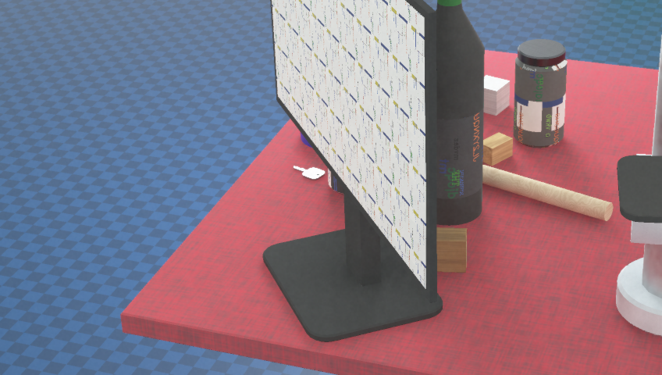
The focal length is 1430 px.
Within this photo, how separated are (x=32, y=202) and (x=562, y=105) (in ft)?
5.070

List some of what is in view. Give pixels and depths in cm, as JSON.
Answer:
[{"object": "jar", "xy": [539, 93], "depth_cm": 199.3}, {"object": "bottle", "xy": [458, 116], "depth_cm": 178.6}]

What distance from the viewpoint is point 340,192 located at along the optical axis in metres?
1.940

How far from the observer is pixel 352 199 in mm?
1661

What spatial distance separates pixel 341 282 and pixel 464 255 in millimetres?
155

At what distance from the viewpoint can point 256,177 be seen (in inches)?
78.61

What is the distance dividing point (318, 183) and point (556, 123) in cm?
35.2

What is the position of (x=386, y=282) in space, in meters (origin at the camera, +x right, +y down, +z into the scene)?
(0.067, 0.115, 1.734)

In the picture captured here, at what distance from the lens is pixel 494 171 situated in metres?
1.935

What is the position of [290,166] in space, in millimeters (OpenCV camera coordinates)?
(-57, -29, 2021)

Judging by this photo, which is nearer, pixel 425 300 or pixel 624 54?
pixel 425 300

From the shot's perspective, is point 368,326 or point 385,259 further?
point 385,259

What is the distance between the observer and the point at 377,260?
5.636 ft

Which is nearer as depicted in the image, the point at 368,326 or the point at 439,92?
the point at 368,326

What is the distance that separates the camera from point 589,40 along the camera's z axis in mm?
3851

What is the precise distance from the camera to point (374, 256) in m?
1.714

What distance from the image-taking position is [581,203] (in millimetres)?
1860

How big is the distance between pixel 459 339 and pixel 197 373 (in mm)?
1060
